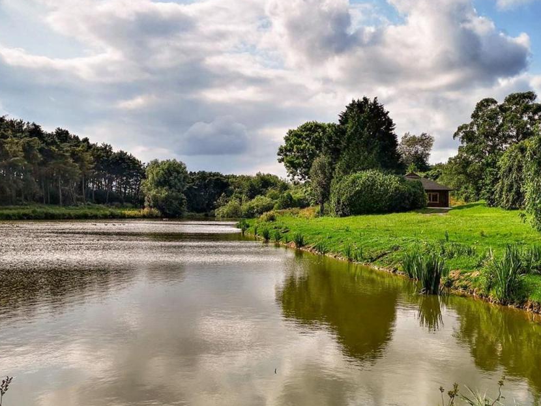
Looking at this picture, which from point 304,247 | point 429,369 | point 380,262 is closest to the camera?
point 429,369

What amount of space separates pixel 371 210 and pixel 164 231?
77.7 ft

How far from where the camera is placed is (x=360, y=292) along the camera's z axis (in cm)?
1620

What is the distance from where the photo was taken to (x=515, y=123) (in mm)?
51324

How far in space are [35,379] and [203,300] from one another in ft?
23.2

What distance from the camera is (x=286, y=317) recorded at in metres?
12.9

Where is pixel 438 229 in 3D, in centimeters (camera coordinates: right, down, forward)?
(978, 155, 2641)

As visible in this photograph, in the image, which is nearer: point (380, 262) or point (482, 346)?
point (482, 346)

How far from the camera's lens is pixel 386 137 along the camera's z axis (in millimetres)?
58210

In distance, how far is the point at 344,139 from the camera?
56.8 meters

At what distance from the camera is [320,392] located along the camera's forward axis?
743 cm

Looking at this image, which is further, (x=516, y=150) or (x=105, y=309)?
(x=516, y=150)

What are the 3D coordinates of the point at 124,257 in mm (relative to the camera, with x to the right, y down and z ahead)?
(-7965, 3000, 26553)

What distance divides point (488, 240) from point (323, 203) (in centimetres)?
3603

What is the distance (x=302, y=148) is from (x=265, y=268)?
54.3 m

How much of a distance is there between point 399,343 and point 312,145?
62984 mm

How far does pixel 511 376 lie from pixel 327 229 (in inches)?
1033

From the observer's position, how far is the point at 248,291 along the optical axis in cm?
1664

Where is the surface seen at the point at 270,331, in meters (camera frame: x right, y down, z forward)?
(0.01, 3.09, 11.37)

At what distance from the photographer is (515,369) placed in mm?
8556

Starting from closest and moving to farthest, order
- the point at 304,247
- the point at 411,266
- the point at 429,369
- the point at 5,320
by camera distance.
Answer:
the point at 429,369
the point at 5,320
the point at 411,266
the point at 304,247

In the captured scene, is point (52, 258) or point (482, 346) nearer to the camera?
point (482, 346)

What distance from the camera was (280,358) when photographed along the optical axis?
30.4 ft
